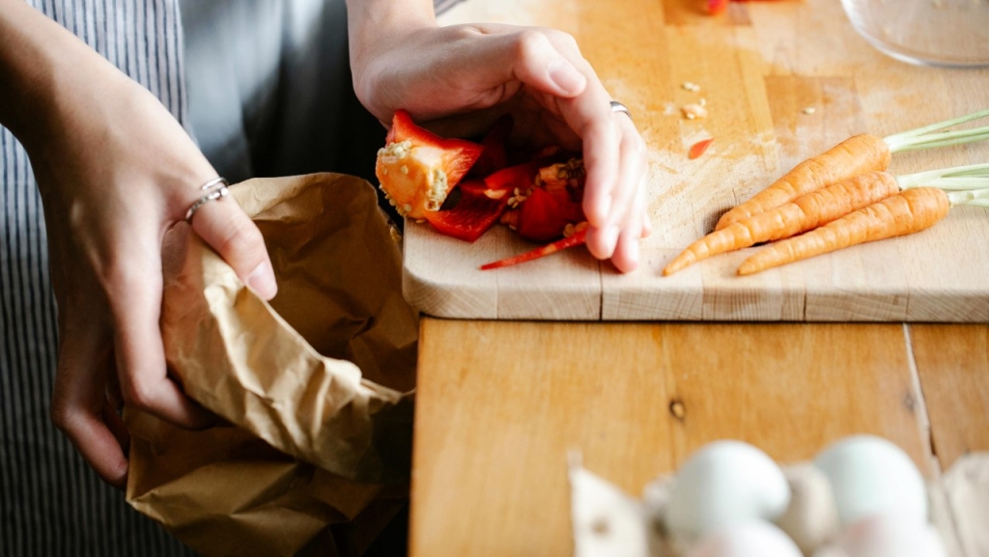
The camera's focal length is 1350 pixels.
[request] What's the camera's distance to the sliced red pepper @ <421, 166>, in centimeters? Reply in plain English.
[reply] The depth of the sliced red pepper @ <421, 166> is 75.9 cm.
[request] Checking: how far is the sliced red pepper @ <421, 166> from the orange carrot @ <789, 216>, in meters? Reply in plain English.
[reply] Going straight from the sliced red pepper @ <421, 166> to the orange carrot @ <789, 216> covers 0.214 m.
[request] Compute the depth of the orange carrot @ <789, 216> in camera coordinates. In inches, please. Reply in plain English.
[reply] Along the camera's viewing axis, the orange carrot @ <789, 216> is 30.8 in out.
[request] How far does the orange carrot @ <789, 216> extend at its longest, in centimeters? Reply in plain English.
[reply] The estimated length of the orange carrot @ <789, 216> is 14.6 cm.
